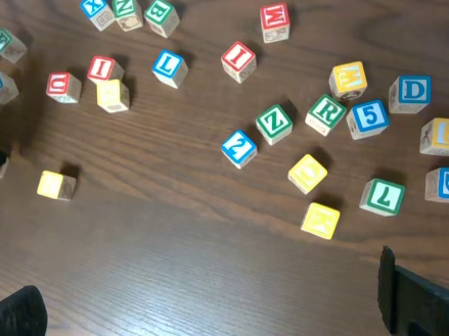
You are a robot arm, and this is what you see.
<question>Judging by the image, which way, down or up, should the block at (444, 132) go to reach the yellow cube at (321, 219)?</question>
<answer>Down.</answer>
<question>Which horizontal direction does the yellow cube at (321, 219) take toward the block at (444, 132) in this image, right or left?</question>
<answer>Right.</answer>
<question>Is the width of the yellow cube at (321, 219) larger than 0.05m? (Y/N)</question>
<answer>N.</answer>
